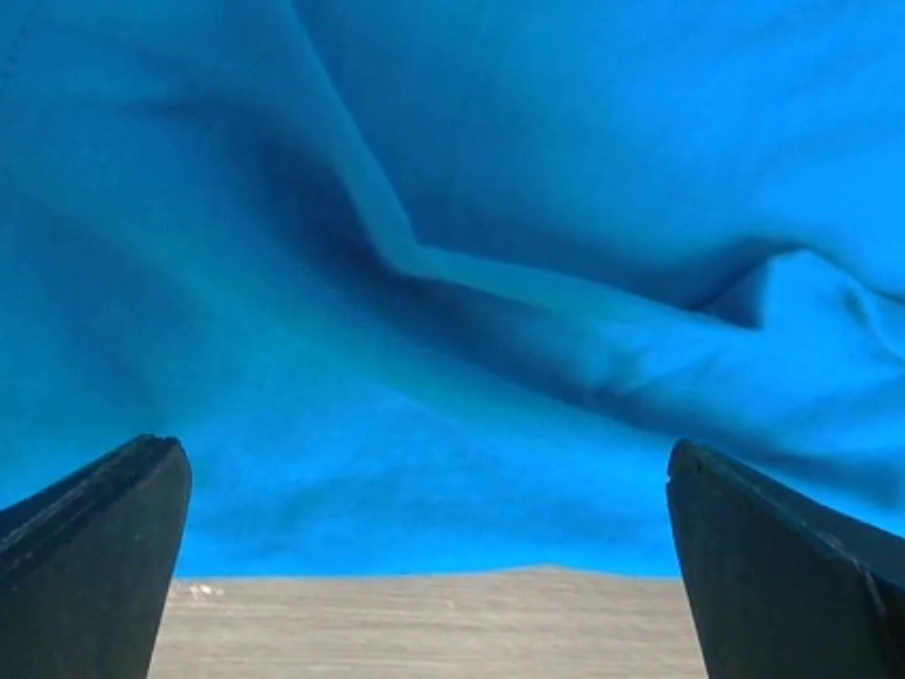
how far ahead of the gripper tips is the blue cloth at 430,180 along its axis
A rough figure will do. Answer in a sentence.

The fingertips would draw even with the blue cloth at 430,180 after a forward move of 4 centimeters.

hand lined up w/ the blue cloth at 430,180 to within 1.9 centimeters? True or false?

False

